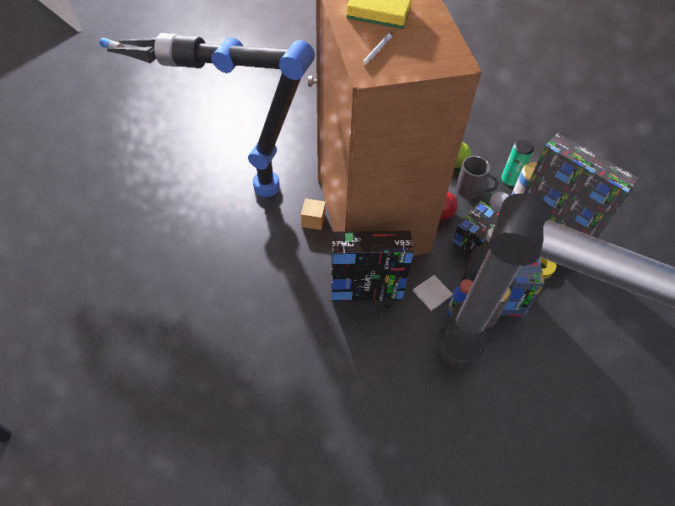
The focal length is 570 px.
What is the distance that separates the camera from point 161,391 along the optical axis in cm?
123.8

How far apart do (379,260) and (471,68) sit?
0.436 meters

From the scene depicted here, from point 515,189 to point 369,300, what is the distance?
0.524 meters

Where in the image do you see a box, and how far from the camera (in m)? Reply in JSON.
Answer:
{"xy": [579, 185], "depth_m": 1.265}

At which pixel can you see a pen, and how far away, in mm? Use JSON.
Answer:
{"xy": [377, 49], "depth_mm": 1012}

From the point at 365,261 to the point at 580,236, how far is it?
464mm

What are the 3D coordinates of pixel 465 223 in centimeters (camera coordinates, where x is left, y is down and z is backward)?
(-31.9, -7.3, -141.3)

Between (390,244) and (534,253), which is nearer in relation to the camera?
(534,253)

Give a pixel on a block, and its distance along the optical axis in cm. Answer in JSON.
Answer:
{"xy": [313, 213], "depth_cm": 145.6}

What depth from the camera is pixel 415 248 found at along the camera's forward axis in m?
1.427

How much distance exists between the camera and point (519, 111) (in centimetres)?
176.8

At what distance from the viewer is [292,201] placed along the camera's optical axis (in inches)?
60.83

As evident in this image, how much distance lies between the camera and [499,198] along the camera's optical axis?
149.9cm

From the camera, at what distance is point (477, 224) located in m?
1.412

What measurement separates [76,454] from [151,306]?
0.357 m

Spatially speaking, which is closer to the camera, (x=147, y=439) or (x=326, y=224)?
(x=147, y=439)

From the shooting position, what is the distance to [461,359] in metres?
1.259

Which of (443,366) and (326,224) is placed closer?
(443,366)

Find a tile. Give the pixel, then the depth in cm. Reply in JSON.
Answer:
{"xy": [433, 293], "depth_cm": 138.3}

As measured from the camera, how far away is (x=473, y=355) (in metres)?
1.265

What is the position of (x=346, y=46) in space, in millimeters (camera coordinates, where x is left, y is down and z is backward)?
(-16, -374, -1027)
